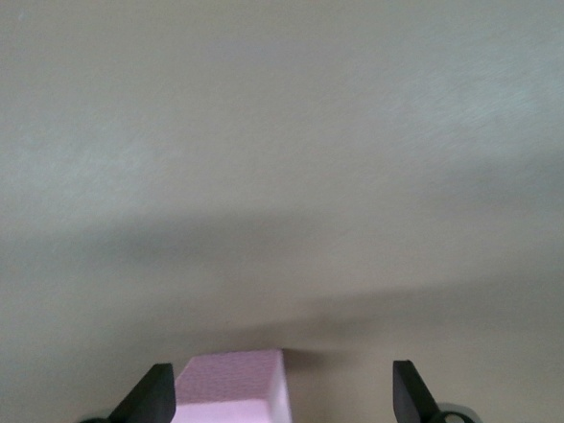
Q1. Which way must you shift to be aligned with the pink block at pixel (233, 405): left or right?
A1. Confirmed: left.

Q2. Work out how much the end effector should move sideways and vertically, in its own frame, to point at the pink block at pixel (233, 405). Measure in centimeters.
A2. It's 2.7 centimeters to the left and 3.1 centimeters down.

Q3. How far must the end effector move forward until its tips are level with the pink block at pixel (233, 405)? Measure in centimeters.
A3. Something like 2.0 centimeters.

